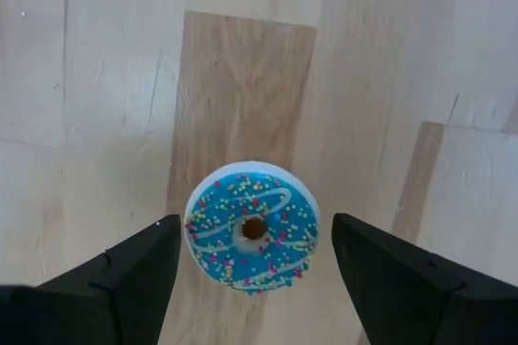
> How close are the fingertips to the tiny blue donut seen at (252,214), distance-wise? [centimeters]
0.9 centimeters.
